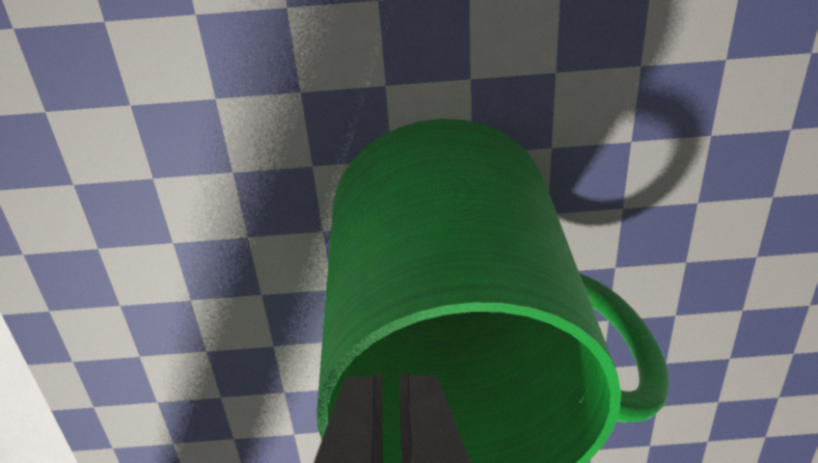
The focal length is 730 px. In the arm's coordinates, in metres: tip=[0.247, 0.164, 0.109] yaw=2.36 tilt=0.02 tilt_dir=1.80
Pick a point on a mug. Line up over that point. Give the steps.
Mug: pixel (466, 252)
Where the gripper would land: (380, 52)
Error right in the picture ~ 0.022 m
Error up in the picture ~ -0.026 m
Picture right, in the arm's axes = (cos(yaw), sin(yaw)) = (cos(2.36), sin(2.36)) = (-0.710, 0.704)
Picture up, in the arm's axes = (-sin(yaw), cos(yaw)) = (-0.704, -0.710)
Move = error right * picture right + error up * picture up = 0.022 * (-0.710, 0.704) + (-0.026) * (-0.704, -0.710) = (0.003, 0.034) m
Target = tip + move = (0.247, 0.164) + (0.003, 0.034) = (0.250, 0.198) m
Length of the move = sqrt(0.003**2 + 0.034**2) = 0.034 m
Already lined up (within 0.02 m)? 0.034 >= 0.02, so no
